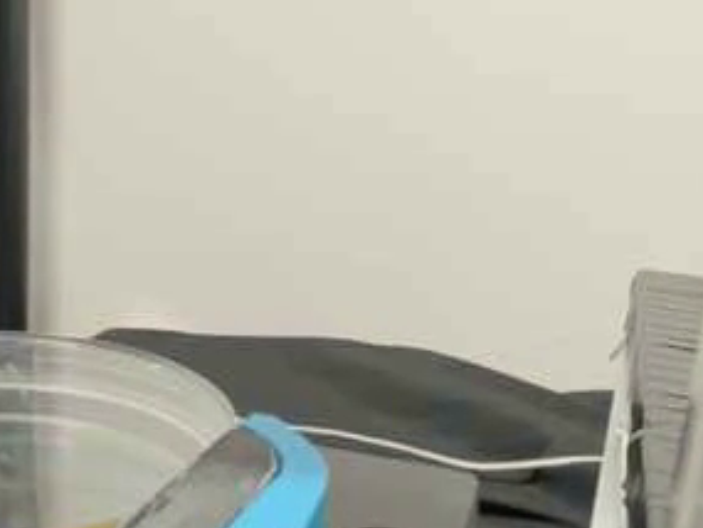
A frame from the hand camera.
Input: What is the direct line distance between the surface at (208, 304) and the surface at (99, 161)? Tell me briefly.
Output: That's roughly 13.7 cm.
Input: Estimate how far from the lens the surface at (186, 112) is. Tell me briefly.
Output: Somewhere near 81.4 cm.
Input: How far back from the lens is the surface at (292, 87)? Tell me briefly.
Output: 78.9 cm or so.
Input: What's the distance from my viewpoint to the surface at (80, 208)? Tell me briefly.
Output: About 86.2 cm.
